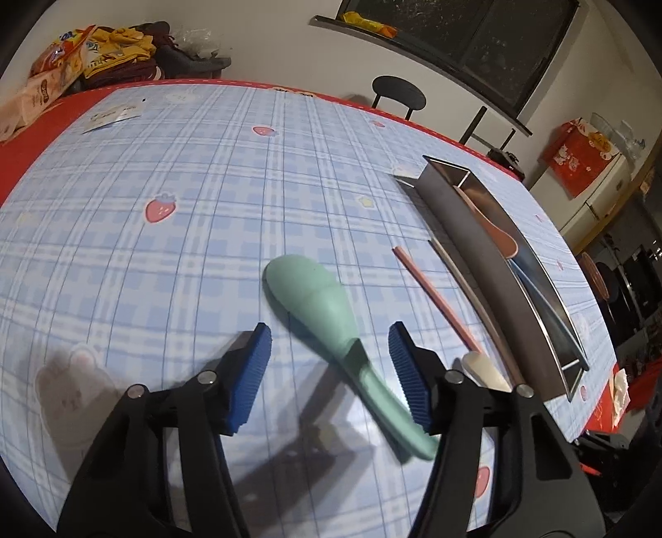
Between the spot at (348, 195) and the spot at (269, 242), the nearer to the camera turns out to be the spot at (269, 242).
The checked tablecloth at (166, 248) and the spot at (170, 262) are 1 centimeter apart.
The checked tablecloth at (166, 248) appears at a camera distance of 14 centimeters.
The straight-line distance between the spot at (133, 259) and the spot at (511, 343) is 30 centimeters.
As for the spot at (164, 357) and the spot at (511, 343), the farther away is the spot at (511, 343).
